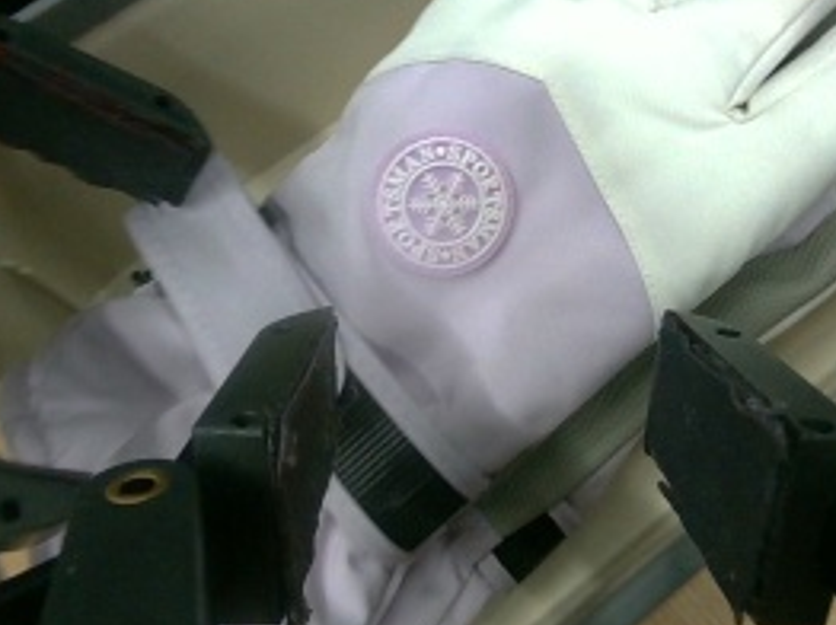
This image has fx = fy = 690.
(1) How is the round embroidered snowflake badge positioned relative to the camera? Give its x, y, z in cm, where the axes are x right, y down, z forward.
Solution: (0.4, -2.9, 14.1)
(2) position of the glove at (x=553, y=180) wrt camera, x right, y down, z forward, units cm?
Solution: (2.7, -3.2, 14.2)
